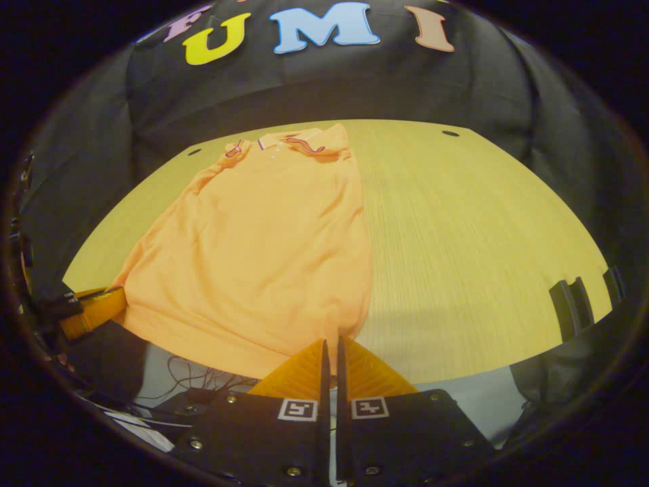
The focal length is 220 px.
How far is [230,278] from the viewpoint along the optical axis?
0.189 m

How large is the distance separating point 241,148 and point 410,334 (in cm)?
49.9

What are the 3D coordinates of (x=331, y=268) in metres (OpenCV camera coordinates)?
(0.006, 0.024, 0.188)

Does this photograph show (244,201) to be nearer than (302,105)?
Yes

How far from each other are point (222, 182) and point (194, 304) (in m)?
0.256

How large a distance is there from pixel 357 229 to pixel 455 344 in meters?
0.155

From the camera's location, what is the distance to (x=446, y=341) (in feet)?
0.417

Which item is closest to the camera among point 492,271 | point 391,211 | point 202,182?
point 492,271

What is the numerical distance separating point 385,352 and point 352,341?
2.9cm

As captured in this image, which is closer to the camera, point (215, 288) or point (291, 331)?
point (291, 331)

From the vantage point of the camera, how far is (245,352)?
13.8 centimetres

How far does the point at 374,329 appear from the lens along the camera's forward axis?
14.5cm

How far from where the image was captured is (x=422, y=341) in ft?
0.431

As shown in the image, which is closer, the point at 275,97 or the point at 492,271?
the point at 492,271

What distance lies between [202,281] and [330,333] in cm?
13.7

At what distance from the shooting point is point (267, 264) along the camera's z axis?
0.652 feet

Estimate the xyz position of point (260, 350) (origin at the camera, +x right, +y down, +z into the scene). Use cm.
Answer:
(-4.9, 9.0, 14.0)

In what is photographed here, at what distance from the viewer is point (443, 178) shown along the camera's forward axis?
291mm

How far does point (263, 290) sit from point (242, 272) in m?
0.033

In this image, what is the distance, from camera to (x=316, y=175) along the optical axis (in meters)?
0.316

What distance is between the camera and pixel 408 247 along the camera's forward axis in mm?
199

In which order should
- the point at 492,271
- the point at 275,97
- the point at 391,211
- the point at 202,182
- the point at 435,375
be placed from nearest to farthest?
the point at 435,375 < the point at 492,271 < the point at 391,211 < the point at 202,182 < the point at 275,97

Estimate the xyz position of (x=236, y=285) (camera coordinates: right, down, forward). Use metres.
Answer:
(-0.080, 0.043, 0.183)
